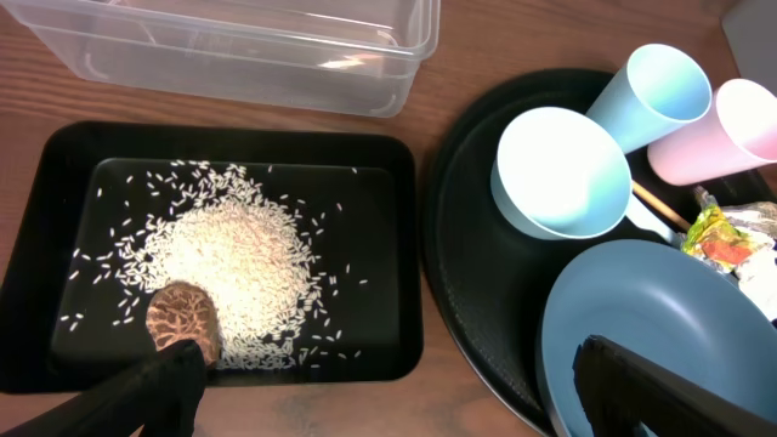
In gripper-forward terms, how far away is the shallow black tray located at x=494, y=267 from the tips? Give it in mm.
214 millimetres
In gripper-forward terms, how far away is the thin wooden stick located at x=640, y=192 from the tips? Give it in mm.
280 millimetres
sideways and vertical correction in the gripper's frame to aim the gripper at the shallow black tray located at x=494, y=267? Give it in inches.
3.5 inches right and 4.5 inches down
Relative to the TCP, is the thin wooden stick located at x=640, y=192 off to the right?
yes
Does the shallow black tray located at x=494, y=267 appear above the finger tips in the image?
yes
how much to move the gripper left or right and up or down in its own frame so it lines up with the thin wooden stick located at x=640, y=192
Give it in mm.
240 millimetres right and 71 millimetres down
